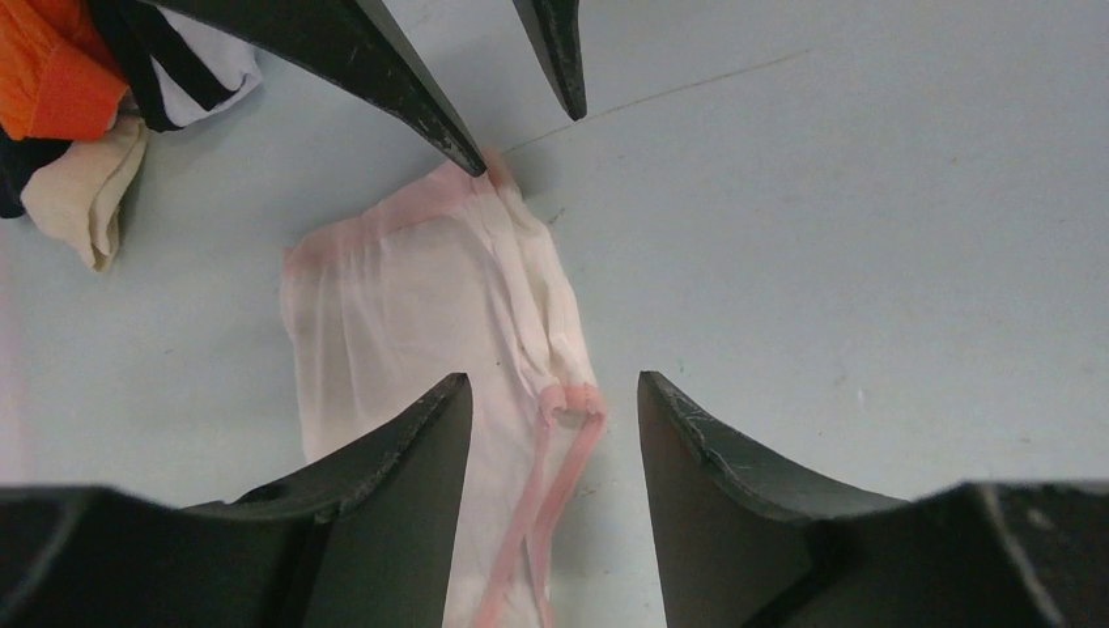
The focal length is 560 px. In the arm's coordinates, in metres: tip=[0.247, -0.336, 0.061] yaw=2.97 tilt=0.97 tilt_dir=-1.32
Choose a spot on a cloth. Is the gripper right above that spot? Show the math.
Cloth: at (75, 189)
Where the gripper would land: (628, 368)
Error right in the image ≈ -0.322 m
Error up in the image ≈ 0.089 m
Image right, in the arm's axes = (cos(yaw), sin(yaw)) = (cos(2.97), sin(2.97)) = (-0.985, 0.171)
Image up, in the arm's axes = (-sin(yaw), cos(yaw)) = (-0.171, -0.985)
Move = error right * image right + error up * image up = -0.322 * (-0.985, 0.171) + 0.089 * (-0.171, -0.985) = (0.302, -0.143) m
New position = tip + move = (0.247, -0.336) + (0.302, -0.143) = (0.549, -0.479) m
Distance to move = sqrt(0.302^2 + (-0.143)^2) = 0.334 m
Lined up (within 0.02 m)? 0.334 >= 0.02, so no
